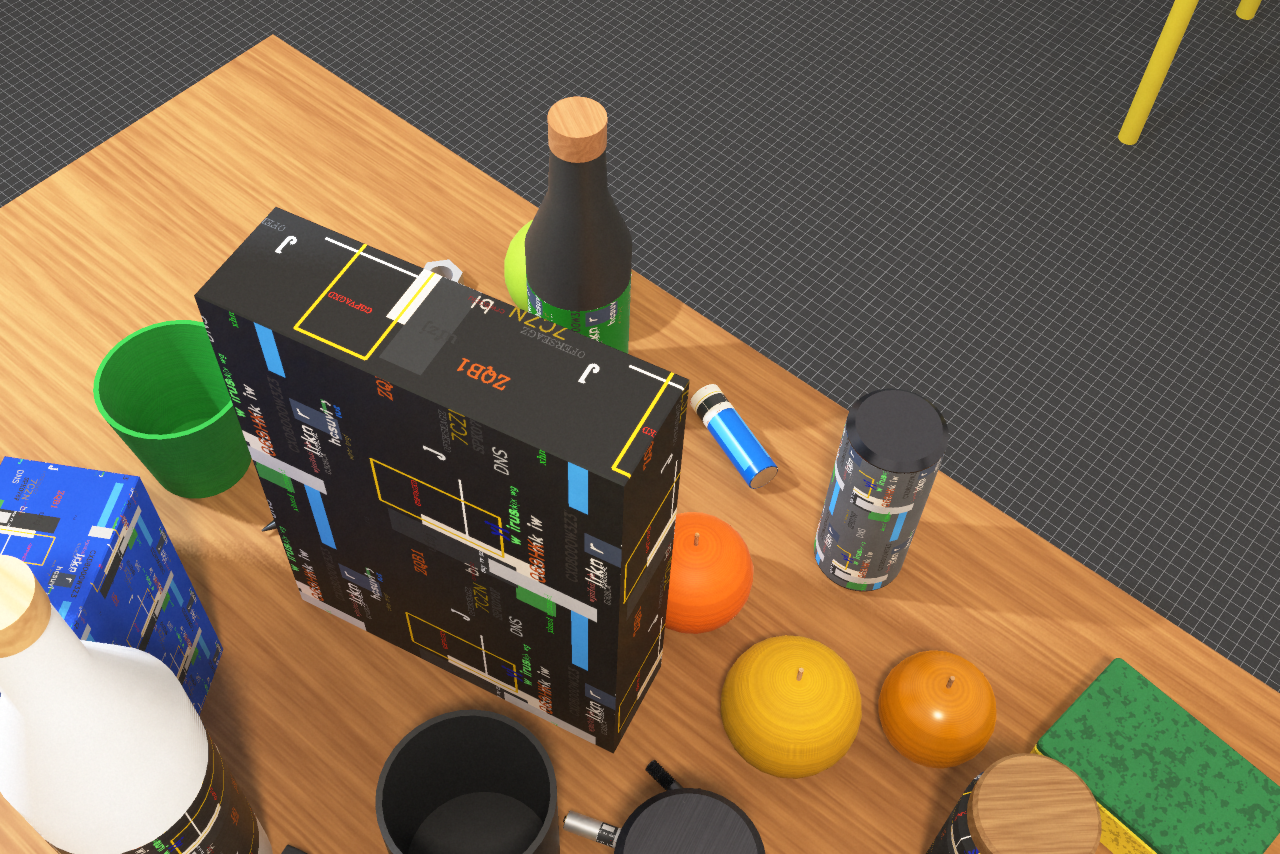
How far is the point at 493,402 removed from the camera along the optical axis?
54.7cm

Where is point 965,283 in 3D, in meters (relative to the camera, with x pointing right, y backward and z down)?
(0.435, -1.854, -0.192)

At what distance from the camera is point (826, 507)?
775 millimetres

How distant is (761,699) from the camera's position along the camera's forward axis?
0.70 m

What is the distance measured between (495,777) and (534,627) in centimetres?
9.6

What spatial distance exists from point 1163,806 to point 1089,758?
0.135ft

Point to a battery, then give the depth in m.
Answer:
(733, 436), 0.844 m

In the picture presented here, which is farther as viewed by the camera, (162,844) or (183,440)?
(183,440)

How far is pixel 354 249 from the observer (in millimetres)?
591

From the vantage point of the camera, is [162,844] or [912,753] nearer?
[162,844]

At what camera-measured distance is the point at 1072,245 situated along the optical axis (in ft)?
6.23

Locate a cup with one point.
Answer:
(172, 399)

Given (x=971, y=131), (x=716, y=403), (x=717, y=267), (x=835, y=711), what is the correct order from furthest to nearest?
(x=971, y=131) → (x=717, y=267) → (x=716, y=403) → (x=835, y=711)

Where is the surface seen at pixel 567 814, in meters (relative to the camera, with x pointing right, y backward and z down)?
(-0.037, -0.717, 0.200)

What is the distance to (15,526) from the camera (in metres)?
0.61

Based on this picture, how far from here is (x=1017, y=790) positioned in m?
0.61

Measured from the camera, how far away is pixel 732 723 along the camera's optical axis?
712mm

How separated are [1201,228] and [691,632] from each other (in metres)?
1.44

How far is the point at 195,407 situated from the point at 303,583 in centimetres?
15.3
